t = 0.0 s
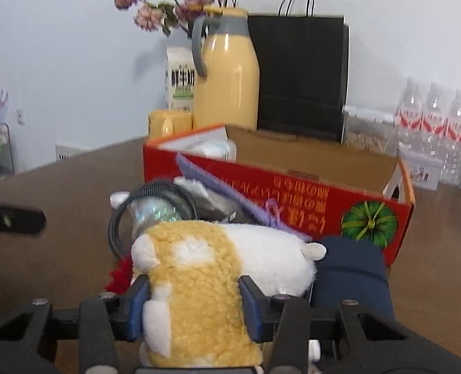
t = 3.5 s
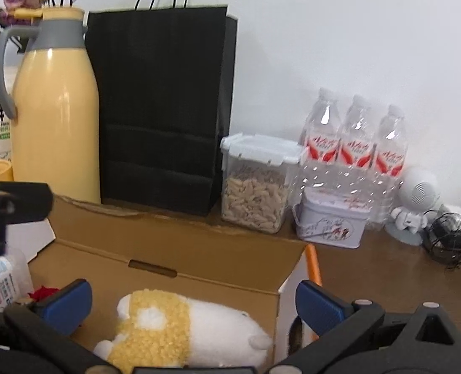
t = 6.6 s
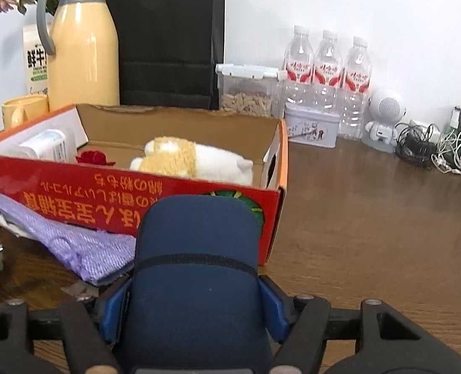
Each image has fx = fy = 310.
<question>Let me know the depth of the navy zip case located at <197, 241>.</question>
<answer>13.4 cm</answer>
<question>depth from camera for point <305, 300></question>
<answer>9.5 cm</answer>
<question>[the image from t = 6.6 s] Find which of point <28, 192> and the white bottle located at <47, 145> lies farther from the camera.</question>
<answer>the white bottle located at <47, 145></answer>
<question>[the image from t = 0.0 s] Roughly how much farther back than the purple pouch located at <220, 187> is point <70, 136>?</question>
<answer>98.6 cm</answer>
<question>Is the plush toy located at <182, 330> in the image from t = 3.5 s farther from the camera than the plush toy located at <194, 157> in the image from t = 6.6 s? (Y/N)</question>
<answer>N</answer>
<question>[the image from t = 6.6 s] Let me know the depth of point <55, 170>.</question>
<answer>23.8 cm</answer>
